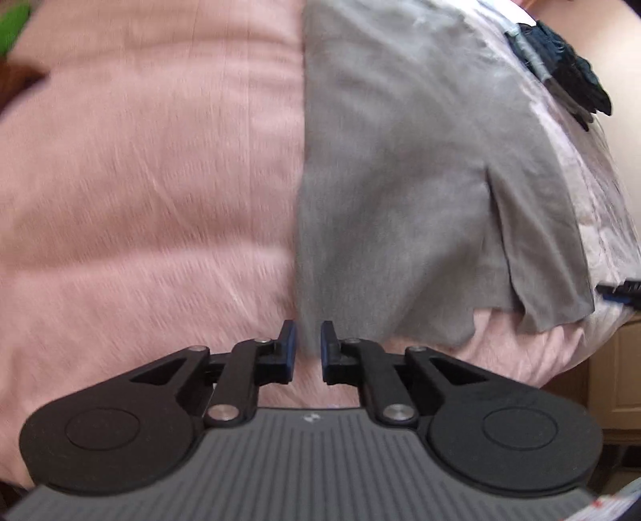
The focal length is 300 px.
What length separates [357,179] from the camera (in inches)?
9.13

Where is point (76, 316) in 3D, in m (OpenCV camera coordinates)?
(-0.162, 0.041, 0.159)

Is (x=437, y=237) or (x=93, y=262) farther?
(x=437, y=237)

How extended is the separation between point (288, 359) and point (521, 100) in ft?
2.100

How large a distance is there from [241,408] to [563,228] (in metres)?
0.487

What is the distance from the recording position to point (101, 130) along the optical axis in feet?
0.659

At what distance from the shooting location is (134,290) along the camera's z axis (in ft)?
0.577

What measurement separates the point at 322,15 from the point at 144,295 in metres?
0.445

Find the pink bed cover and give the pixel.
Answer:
(140, 180)

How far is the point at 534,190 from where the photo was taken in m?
0.323

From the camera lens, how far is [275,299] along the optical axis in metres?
0.199

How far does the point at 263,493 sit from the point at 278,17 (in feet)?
1.586

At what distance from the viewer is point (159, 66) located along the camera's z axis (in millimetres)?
258

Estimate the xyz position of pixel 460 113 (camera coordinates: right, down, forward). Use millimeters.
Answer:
(193, -184, 318)

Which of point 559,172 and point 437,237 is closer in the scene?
point 437,237

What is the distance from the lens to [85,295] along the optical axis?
0.166 m

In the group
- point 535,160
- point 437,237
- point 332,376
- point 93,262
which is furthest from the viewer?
point 535,160

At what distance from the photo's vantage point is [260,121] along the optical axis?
24.7 centimetres
